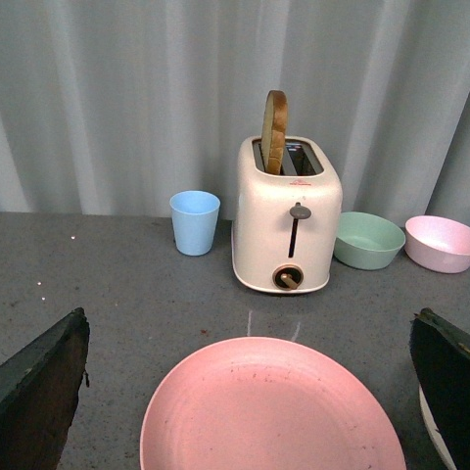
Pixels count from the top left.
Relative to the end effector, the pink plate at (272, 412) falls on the right.
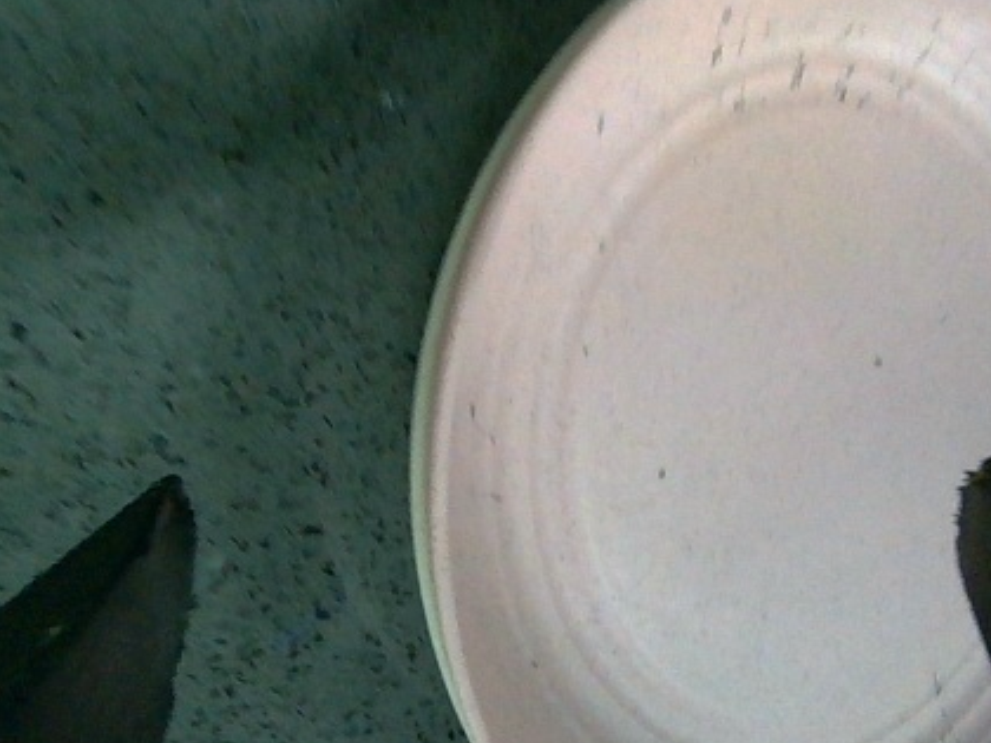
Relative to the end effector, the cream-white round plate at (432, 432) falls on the left.
